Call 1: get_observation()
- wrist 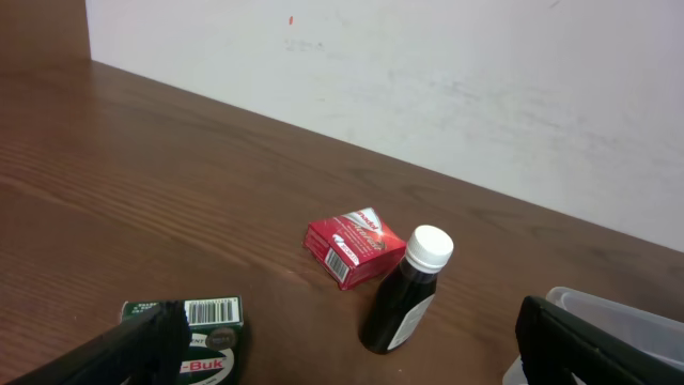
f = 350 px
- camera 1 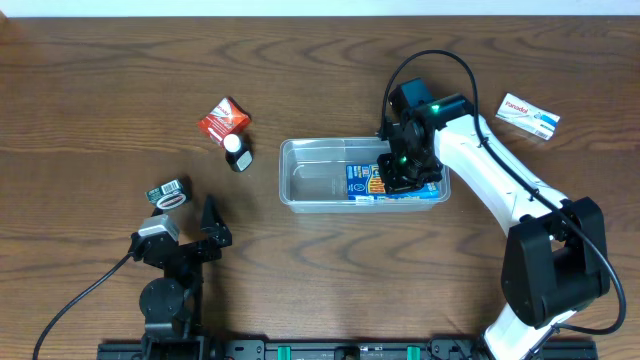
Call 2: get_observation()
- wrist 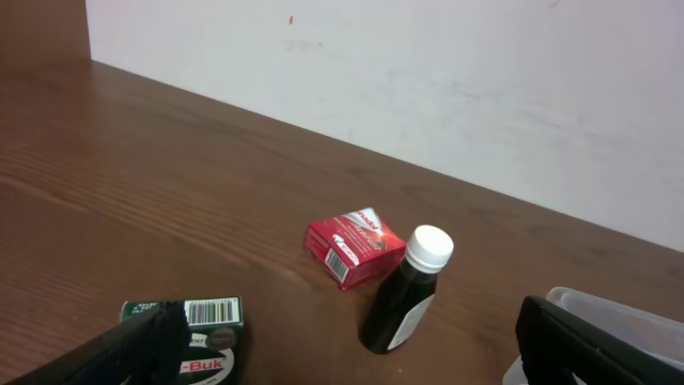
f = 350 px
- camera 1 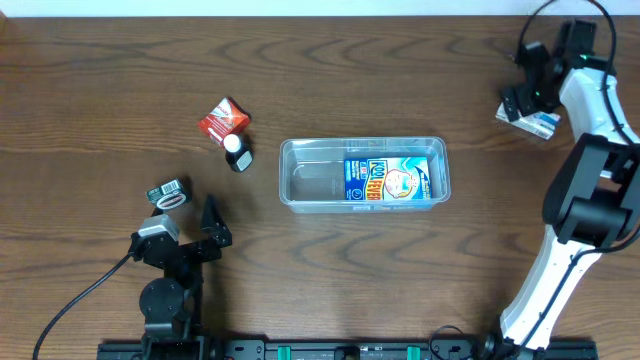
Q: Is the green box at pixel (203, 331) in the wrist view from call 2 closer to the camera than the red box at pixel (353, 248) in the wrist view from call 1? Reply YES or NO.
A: YES
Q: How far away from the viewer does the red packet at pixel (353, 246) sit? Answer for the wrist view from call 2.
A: 33.2 cm
